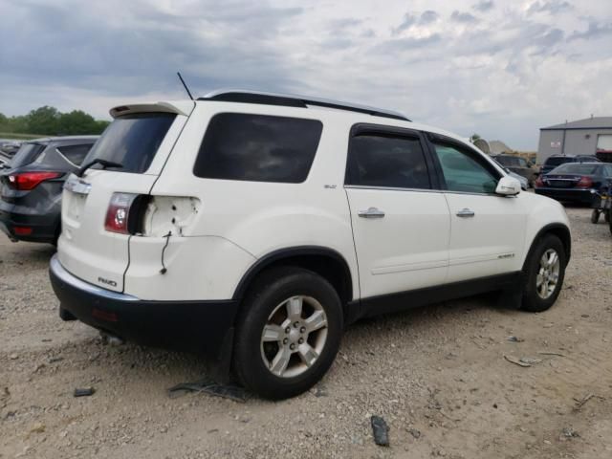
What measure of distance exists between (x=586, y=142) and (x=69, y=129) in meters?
49.9

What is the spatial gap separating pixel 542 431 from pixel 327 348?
136 cm

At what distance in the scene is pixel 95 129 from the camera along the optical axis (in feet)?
46.3

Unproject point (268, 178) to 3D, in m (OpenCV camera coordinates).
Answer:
(-0.23, -0.31, 3.11)

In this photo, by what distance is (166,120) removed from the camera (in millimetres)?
3068

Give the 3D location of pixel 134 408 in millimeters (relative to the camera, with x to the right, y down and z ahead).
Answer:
(-1051, 1098, 3148)

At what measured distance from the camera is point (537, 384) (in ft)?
11.9

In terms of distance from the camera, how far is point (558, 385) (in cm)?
362

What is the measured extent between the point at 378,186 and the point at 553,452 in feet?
6.43

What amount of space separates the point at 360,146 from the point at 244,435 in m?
2.06

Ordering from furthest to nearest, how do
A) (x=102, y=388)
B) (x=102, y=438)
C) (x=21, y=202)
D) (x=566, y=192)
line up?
(x=566, y=192)
(x=21, y=202)
(x=102, y=388)
(x=102, y=438)

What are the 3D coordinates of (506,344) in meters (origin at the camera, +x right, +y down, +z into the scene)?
(1.71, 0.98, 4.38)

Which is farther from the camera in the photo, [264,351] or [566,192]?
[566,192]

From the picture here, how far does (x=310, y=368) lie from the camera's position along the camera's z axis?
3297 mm

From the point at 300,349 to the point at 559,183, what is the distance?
581 inches

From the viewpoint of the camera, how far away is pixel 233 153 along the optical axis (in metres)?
3.02

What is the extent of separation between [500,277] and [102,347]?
3.50m

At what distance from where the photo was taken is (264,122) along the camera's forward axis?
3207mm

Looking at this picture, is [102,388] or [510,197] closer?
[102,388]

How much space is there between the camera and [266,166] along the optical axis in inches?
123

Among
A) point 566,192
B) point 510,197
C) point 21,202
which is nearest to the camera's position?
point 510,197

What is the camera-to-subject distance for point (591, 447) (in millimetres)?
2889

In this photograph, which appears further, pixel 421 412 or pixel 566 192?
pixel 566 192
